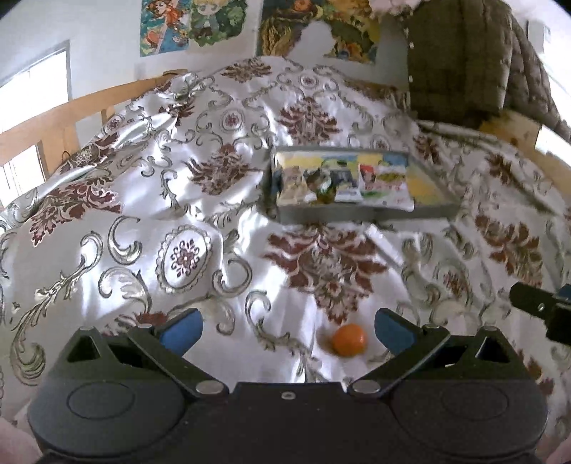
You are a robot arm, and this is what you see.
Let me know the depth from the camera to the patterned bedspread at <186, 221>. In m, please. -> 0.307 metres
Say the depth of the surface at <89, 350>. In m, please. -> 0.069 metres
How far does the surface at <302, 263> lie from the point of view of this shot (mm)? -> 336 millimetres
